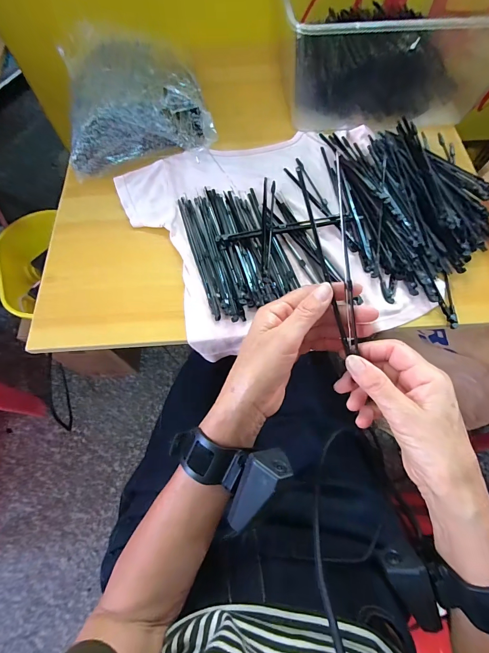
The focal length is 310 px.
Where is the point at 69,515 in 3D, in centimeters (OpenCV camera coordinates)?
(-41.4, 44.6, 74.1)

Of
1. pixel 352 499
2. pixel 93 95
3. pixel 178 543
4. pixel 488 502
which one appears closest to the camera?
pixel 488 502

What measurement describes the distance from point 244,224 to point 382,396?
0.269m

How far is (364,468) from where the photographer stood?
0.400m

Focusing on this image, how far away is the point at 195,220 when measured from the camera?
16.13 inches

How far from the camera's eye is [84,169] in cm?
44.4

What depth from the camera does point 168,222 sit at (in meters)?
0.412

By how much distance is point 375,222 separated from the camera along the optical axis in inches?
15.33

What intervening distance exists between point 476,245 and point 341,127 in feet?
0.859

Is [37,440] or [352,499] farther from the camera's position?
[37,440]

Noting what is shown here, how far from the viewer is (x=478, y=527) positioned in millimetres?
218

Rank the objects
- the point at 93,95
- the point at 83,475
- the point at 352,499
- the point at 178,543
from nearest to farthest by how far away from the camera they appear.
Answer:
the point at 178,543 → the point at 352,499 → the point at 93,95 → the point at 83,475

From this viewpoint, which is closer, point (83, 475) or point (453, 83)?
point (453, 83)

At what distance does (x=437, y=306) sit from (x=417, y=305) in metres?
0.023

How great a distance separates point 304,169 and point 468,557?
456mm

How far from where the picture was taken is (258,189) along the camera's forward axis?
438mm

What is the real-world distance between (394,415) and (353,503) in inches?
7.32

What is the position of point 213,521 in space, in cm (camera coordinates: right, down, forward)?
(-2.7, 17.4, 28.1)

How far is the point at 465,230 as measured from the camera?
374 millimetres

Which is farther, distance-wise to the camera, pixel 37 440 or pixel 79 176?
pixel 37 440

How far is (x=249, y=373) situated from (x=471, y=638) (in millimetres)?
264

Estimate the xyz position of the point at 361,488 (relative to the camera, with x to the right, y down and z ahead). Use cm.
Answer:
(14.4, 19.8, 38.4)

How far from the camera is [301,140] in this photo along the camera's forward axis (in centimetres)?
47.0
